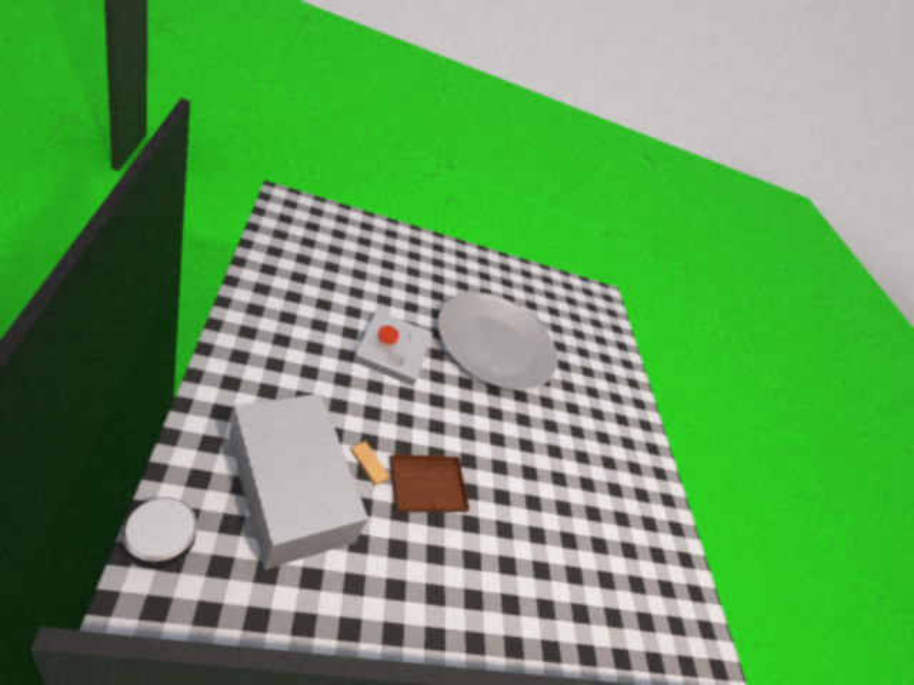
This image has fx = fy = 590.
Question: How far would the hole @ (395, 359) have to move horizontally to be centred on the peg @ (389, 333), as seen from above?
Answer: 57 mm

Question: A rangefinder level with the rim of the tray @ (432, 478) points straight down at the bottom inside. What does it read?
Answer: 11 mm

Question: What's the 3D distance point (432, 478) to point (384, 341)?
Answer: 284 mm

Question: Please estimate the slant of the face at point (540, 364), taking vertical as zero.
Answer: 67°

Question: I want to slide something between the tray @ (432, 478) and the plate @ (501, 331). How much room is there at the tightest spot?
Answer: 187 mm

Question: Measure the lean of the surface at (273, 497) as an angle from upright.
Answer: 90°

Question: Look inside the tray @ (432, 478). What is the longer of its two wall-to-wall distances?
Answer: 118 mm

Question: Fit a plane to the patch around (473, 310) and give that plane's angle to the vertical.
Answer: 68°

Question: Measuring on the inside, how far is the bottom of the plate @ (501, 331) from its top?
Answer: 23 mm

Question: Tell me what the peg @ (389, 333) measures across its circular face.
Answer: 41 mm

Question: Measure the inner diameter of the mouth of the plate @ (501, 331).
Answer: 267 mm

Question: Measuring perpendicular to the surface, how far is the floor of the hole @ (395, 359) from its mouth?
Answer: 9 mm

